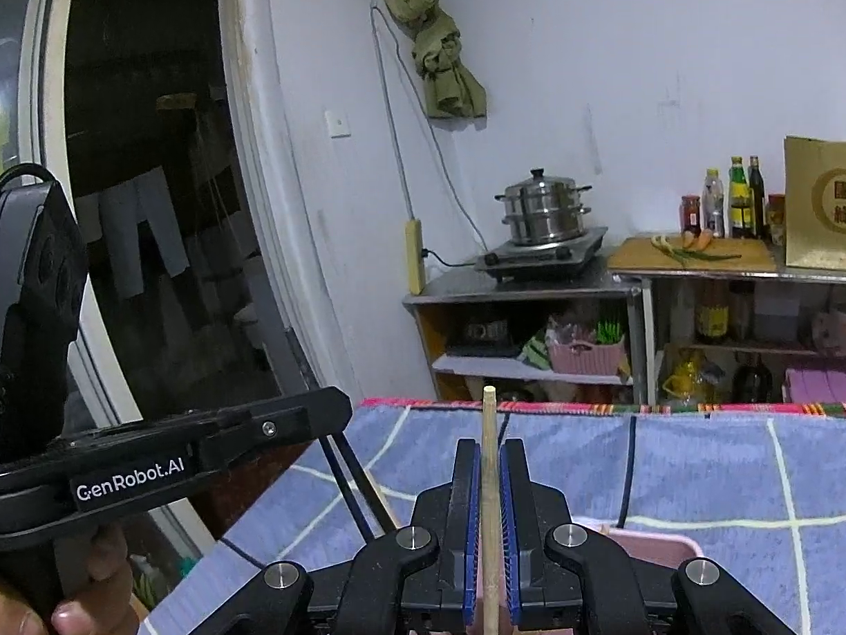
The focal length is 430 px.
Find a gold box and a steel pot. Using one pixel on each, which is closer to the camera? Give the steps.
Gold box: pixel (831, 236), depth ≈ 72.3 cm
Steel pot: pixel (543, 211), depth ≈ 119.7 cm
Depths: 72.3 < 119.7
Closer: gold box
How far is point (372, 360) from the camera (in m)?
1.276
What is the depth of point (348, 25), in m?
1.017
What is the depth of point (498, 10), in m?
1.230
